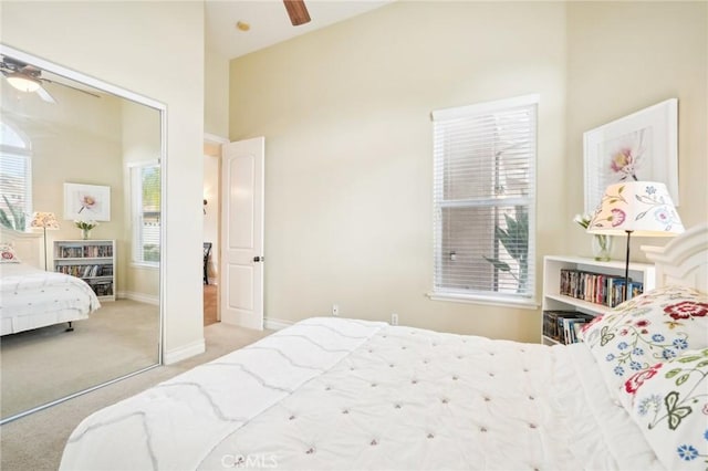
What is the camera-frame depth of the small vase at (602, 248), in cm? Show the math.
Edge pixels: (602, 235), (602, 261)
Physical size across the view ≈ 17.7 cm
Apparent size = 261 − 235 = 26 px
Focal length ≈ 320 px
Depth = focal length × physical size ÷ apparent size = 320 × 17.7 ÷ 26 = 217.8 cm
